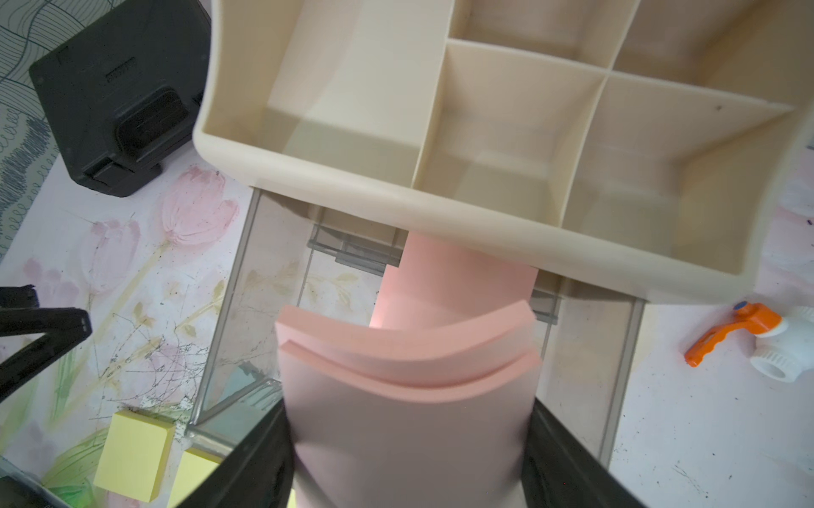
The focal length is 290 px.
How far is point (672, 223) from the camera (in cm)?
11.2
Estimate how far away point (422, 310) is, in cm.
16.2
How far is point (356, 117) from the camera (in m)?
0.131
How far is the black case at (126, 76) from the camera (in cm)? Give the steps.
True span ≈ 18.7 cm
Edge pixels: (90, 24), (176, 149)
Apparent span = √((176 - 90)² + (149 - 24)²) = 152 px
Depth = focal length × true span / apparent span = 290 × 18.7 / 152 = 35.7 cm
